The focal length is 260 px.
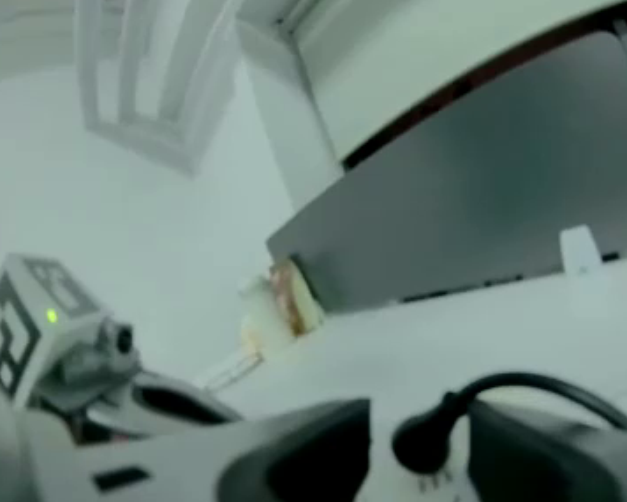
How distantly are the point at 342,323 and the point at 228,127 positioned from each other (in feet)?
2.79

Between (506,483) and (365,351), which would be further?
(365,351)

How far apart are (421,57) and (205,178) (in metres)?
1.13

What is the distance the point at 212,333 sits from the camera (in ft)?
4.24

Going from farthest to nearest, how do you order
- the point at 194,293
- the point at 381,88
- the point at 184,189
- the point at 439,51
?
the point at 184,189 → the point at 194,293 → the point at 381,88 → the point at 439,51

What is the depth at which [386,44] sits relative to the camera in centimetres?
61.5

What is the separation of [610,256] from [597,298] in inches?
3.32

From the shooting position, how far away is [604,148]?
0.483 ft

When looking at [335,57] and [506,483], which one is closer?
[506,483]

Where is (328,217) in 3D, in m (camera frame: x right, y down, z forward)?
(0.027, -0.065, 0.525)

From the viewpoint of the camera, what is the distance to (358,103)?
0.75 metres

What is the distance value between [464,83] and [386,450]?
71.4 centimetres

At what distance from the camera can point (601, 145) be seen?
14.9cm

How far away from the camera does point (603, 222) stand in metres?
0.17

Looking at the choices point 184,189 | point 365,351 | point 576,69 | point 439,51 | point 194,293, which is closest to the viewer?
point 576,69

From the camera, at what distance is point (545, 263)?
22.9 cm

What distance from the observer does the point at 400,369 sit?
25.1cm

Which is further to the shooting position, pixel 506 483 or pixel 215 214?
pixel 215 214

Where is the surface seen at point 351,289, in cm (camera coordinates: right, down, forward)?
(7.5, 8.0, 54.5)

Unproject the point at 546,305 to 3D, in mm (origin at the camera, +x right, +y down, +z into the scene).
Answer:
(227, 53, 190)

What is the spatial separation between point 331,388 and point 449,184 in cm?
29.6

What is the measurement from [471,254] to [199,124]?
1.35m

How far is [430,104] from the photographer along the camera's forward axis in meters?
0.60
